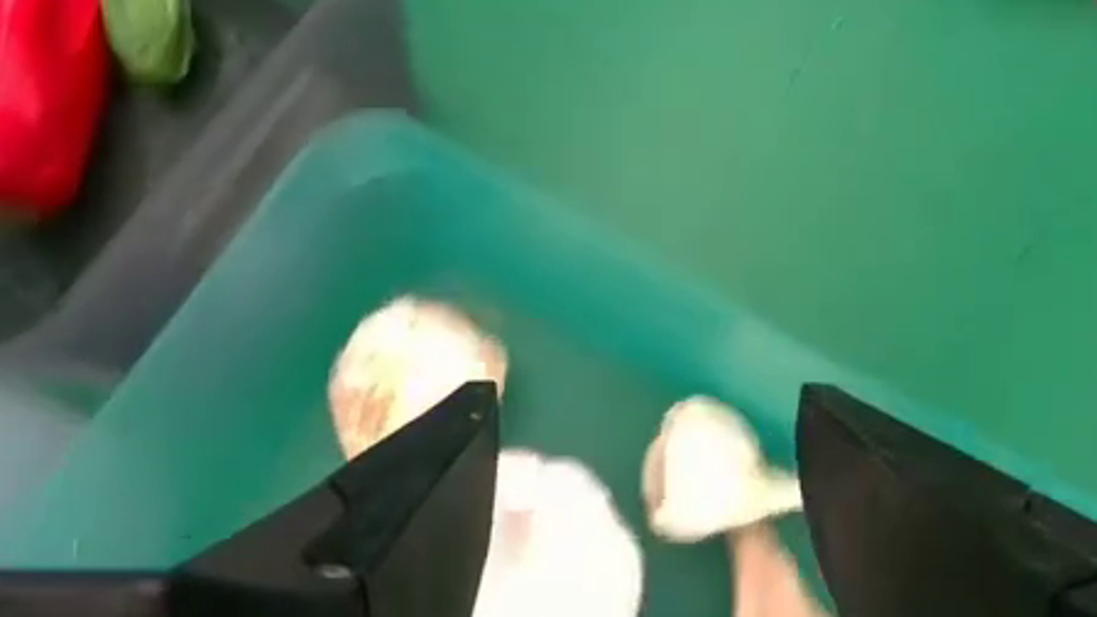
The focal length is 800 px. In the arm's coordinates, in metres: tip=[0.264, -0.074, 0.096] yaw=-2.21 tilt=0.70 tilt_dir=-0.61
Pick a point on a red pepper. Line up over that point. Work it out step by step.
Red pepper: at (6, 42)
Going straight down, the gripper lands at: (602, 490)
Error right in the image ≈ -0.169 m
Error up in the image ≈ 0.124 m
Image right, in the arm's axes = (cos(yaw), sin(yaw)) = (cos(-2.21), sin(-2.21)) = (-0.597, -0.803)
Image up, in the arm's axes = (-sin(yaw), cos(yaw)) = (0.803, -0.597)
Move = error right × image right + error up × image up = -0.169 × (-0.597, -0.803) + 0.124 × (0.803, -0.597) = (0.200, 0.062) m
Goal = tip + move = (0.264, -0.074) + (0.200, 0.062) = (0.464, -0.012) m
Distance to move = √(0.200² + 0.062²) = 0.209 m
Already lined up (within 0.02 m)? 0.209 ≥ 0.02, so no
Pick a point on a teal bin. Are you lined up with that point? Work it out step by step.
Teal bin: at (569, 275)
Going straight down, the gripper lands at: (602, 490)
Error right in the image ≈ -0.008 m
Error up in the image ≈ 0.058 m
Image right, in the arm's axes = (cos(yaw), sin(yaw)) = (cos(-2.21), sin(-2.21)) = (-0.597, -0.803)
Image up, in the arm's axes = (-sin(yaw), cos(yaw)) = (0.803, -0.597)
Move = error right × image right + error up × image up = -0.008 × (-0.597, -0.803) + 0.058 × (0.803, -0.597) = (0.051, -0.028) m
Goal = tip + move = (0.264, -0.074) + (0.051, -0.028) = (0.315, -0.102) m
Distance to move = √(0.051² + (-0.028)²) = 0.058 m
Lined up (within 0.02 m)? 0.058 ≥ 0.02, so no
